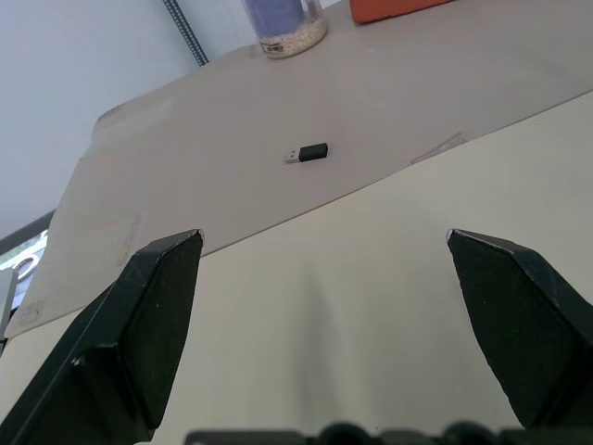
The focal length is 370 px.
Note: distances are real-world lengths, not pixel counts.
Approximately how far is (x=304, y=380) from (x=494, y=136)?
168 mm

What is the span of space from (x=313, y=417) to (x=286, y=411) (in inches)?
0.46

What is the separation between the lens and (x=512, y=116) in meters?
0.21

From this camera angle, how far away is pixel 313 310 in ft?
0.56

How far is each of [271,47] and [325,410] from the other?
379 millimetres

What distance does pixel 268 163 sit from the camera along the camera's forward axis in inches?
10.71

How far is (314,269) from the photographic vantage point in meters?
0.19

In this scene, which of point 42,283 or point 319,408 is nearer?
point 319,408

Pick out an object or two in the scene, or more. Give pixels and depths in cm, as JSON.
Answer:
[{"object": "black USB stick", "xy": [308, 154], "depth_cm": 25.5}]

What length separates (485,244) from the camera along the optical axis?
85 mm

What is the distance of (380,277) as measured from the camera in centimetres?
16.8

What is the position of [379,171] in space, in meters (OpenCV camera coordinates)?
(0.051, -0.032, 0.223)

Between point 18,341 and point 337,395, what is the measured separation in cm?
23.2

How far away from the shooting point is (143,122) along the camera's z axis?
1.449ft

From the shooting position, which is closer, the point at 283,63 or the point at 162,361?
the point at 162,361

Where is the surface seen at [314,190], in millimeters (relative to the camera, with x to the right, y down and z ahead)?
(12, -21, 233)

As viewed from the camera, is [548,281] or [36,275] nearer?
[548,281]

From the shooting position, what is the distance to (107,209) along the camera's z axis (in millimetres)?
324
